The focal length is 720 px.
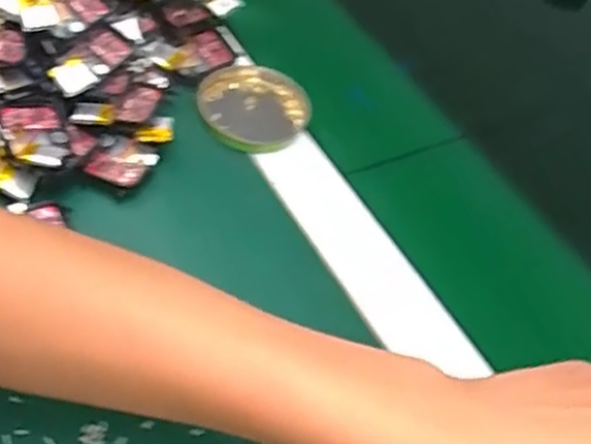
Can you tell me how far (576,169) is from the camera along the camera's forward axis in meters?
1.078

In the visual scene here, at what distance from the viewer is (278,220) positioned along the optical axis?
1.378 feet

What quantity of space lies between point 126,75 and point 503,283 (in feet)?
0.960

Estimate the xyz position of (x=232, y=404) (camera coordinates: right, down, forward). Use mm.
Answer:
(-22, 61, 247)

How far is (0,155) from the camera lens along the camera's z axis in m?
0.371

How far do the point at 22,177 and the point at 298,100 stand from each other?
0.184m

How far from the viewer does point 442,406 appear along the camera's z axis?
0.272 meters

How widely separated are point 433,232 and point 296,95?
14.3 cm

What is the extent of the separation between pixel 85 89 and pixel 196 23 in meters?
0.107

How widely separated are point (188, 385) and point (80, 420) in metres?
0.103

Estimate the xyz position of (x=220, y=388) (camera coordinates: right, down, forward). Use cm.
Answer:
(-2.6, 5.5, 24.5)

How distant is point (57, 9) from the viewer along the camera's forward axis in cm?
39.5

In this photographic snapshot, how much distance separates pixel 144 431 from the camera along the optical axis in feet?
1.069

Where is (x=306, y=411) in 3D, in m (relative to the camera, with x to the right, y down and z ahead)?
(0.002, 0.062, 0.249)

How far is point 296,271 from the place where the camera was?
41.1cm

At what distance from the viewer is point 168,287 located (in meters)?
0.265

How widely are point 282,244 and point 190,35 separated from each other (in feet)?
0.503

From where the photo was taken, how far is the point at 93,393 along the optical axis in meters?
0.257
